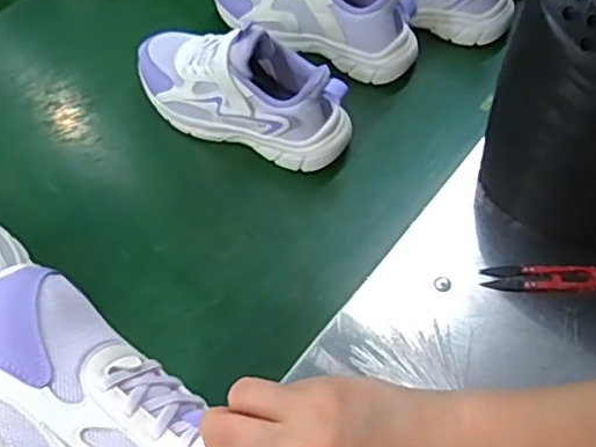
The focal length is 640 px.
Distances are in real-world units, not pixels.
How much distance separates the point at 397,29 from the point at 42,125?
1.226 feet

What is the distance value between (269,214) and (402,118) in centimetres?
17.3

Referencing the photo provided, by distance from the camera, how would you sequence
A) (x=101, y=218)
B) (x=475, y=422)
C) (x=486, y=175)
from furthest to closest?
(x=101, y=218)
(x=486, y=175)
(x=475, y=422)

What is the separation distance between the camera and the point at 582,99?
42.7 centimetres

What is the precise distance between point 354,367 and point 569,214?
0.216 metres

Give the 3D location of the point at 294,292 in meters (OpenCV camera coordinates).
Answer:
(0.000, 0.061, 0.565)

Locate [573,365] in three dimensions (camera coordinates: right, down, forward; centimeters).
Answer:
(21.7, 11.2, 47.3)

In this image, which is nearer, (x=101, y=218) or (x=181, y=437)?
(x=181, y=437)

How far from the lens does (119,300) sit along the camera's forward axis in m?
0.580

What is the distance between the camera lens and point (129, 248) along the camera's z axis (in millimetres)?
610

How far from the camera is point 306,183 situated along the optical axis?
62.8 centimetres

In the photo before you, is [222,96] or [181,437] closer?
[181,437]

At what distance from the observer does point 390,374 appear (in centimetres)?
48.3

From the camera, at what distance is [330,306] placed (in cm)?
55.6

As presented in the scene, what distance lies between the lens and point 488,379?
47.4 cm

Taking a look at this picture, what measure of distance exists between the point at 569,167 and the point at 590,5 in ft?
0.388

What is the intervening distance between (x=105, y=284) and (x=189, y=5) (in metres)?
0.359

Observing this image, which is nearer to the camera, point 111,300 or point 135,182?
point 111,300

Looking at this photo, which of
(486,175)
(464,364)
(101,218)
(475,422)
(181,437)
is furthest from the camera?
(101,218)

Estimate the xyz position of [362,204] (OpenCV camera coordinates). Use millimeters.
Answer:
(65, -17, 617)

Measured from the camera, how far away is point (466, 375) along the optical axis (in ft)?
1.559

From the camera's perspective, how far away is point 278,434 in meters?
0.286

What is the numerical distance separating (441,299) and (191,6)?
1.523ft
